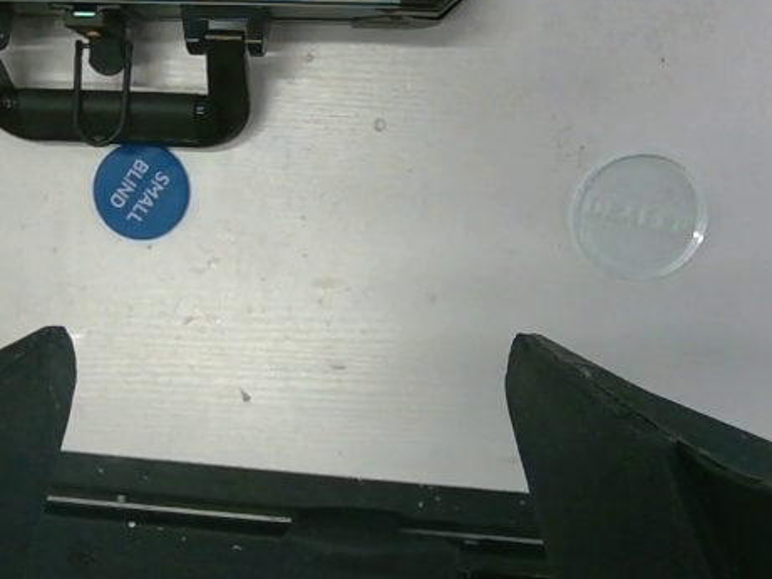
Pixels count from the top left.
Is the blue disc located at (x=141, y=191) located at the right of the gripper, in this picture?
No

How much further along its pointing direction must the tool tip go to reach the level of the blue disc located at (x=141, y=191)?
About 6.9 in

